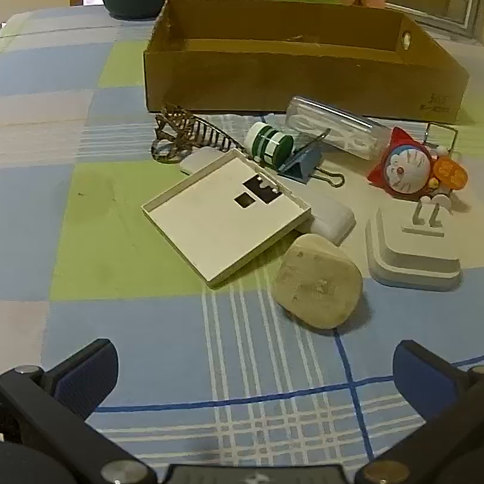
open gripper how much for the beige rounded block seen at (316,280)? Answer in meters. ~0.051 meters
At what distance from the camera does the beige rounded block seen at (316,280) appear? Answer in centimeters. ~25.1 centimeters
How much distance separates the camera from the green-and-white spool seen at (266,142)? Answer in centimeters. ~36.7 centimeters
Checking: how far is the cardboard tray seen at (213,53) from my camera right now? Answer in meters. ~0.390 meters
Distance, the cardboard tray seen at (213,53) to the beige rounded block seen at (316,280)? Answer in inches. ~9.8 inches
